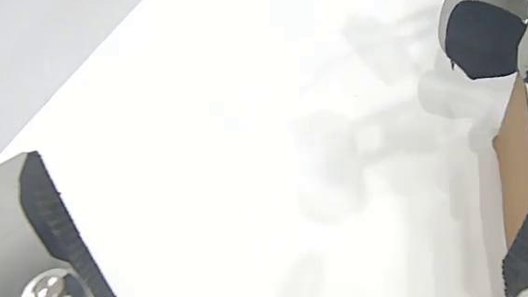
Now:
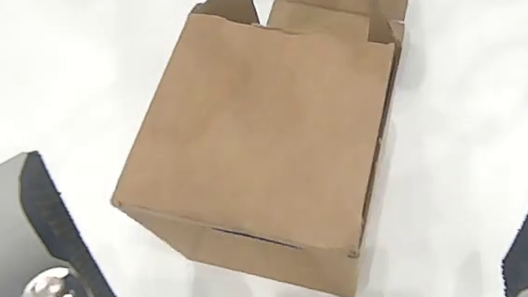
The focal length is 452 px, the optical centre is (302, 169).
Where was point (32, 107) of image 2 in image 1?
[210, 151]
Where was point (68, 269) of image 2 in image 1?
on the gripper
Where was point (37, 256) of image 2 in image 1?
on the gripper
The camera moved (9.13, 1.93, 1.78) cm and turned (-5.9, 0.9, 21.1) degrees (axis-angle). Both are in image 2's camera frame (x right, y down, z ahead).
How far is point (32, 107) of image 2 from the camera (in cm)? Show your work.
Same point in image 1: (210, 151)
Lens distortion: too large to triangulate
Estimated depth ≈ 25.8 cm
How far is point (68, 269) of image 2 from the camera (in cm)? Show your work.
Same point in image 1: it moves with the camera, so can't triangulate
Estimated depth ≈ 8.3 cm
